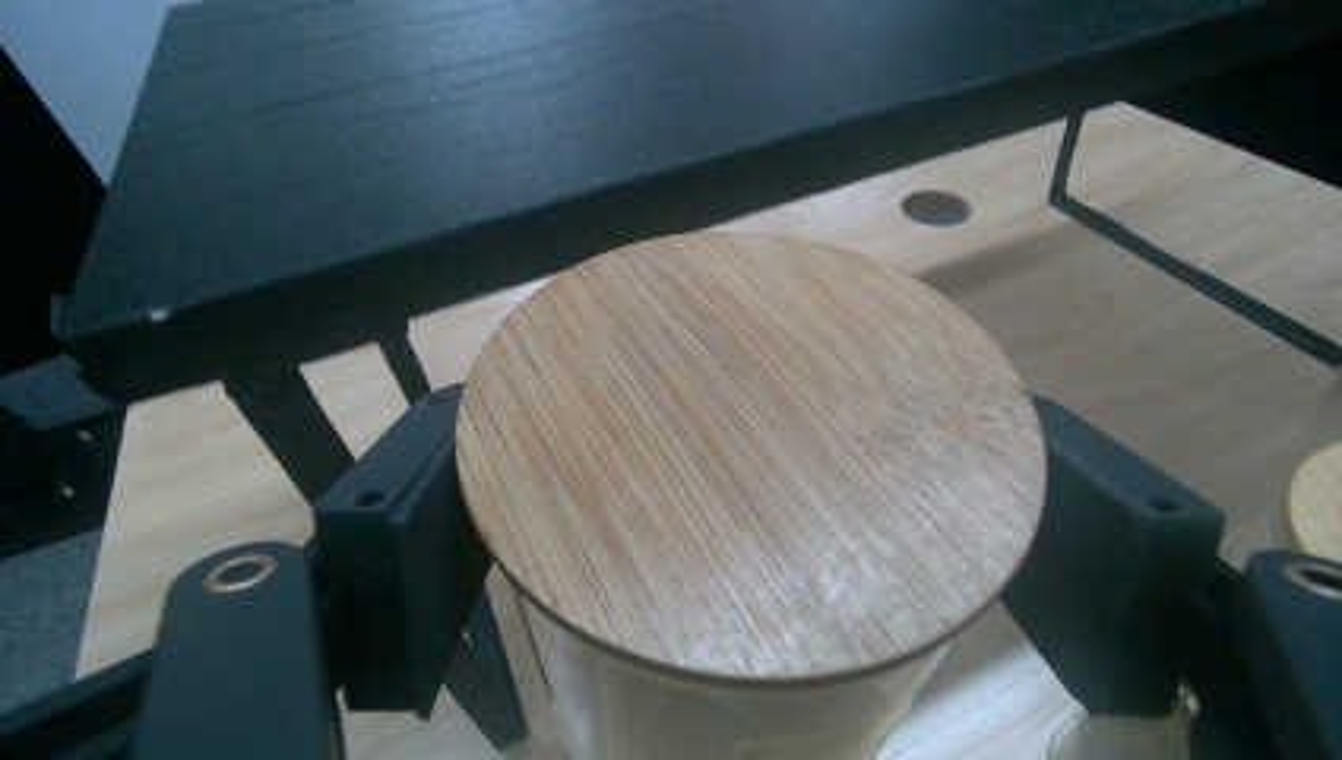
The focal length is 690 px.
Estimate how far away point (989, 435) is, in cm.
6.6
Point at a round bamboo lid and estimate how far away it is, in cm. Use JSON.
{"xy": [751, 441], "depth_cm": 6.5}
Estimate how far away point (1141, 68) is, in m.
0.17
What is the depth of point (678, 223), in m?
0.14
